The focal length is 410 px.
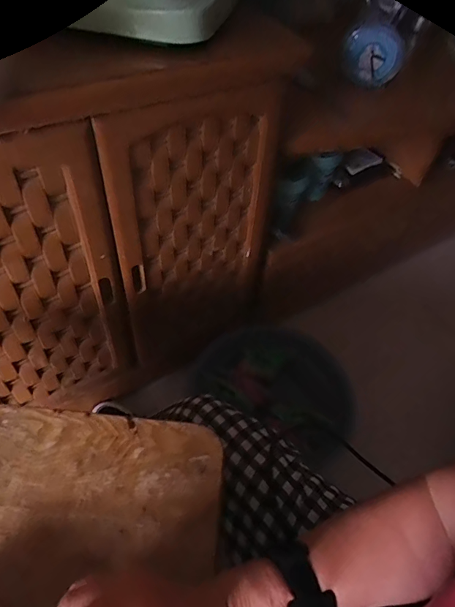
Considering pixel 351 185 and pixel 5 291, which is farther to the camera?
pixel 351 185

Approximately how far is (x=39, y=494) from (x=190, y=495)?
13.2cm

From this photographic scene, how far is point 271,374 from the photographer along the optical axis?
952 mm

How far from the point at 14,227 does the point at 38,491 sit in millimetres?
318

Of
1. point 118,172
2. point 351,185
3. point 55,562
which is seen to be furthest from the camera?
point 351,185

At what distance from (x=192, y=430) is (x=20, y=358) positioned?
40.9 cm

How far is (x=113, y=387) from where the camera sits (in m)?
0.925

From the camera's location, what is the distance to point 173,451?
0.395 meters

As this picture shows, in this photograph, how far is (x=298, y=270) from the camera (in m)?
1.015

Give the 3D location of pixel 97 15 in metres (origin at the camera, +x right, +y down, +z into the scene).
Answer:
(-0.152, -0.338, 0.480)

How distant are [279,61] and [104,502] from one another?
0.575m

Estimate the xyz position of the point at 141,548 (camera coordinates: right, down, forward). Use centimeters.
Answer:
(-7.1, 20.4, 34.0)

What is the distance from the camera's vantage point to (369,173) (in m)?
1.107

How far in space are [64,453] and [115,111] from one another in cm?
37.6

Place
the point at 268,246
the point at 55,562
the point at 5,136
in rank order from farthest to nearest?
1. the point at 268,246
2. the point at 5,136
3. the point at 55,562

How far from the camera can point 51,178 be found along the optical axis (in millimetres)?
493

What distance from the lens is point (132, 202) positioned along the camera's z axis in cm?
57.9

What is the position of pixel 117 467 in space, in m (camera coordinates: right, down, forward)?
(-0.102, 0.152, 0.380)

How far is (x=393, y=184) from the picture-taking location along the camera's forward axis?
1.093 metres

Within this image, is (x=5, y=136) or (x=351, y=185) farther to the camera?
(x=351, y=185)

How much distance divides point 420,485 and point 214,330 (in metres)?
0.619

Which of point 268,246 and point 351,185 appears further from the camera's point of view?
point 351,185

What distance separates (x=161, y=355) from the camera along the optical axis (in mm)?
902
